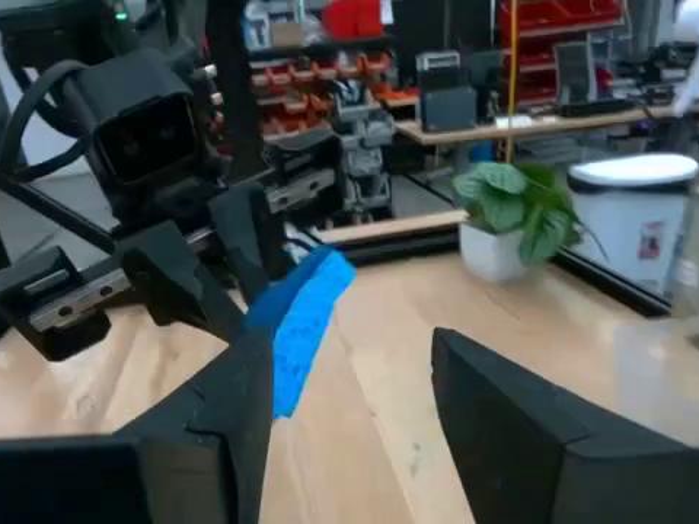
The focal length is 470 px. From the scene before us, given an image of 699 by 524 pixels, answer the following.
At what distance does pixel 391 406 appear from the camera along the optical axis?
0.403 m

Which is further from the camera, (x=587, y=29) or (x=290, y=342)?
(x=587, y=29)

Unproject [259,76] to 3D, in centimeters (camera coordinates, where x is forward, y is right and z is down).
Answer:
(211.1, -40.8, -84.0)

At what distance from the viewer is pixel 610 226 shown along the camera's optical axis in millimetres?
1960

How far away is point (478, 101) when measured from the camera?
2.318 m

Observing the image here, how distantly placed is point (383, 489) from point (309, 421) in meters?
0.093

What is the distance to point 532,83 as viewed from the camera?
166.71 inches

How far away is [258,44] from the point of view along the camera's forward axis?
6.835 feet

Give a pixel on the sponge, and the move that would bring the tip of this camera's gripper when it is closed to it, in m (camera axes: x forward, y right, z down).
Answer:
(299, 323), offset (0.040, -0.018, 0.000)

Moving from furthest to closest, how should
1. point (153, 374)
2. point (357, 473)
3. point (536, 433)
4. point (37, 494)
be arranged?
point (153, 374) → point (357, 473) → point (536, 433) → point (37, 494)

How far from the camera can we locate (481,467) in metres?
0.083

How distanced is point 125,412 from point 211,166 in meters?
0.292

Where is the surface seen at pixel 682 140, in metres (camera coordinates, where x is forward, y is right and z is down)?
(2.542, 1.695, -0.622)

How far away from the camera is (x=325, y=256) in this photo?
6.77 inches

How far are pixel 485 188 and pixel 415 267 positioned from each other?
0.533ft

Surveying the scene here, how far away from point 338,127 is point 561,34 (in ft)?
10.887

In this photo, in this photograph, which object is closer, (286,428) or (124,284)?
(124,284)

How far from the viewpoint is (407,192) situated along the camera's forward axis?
387.4 centimetres
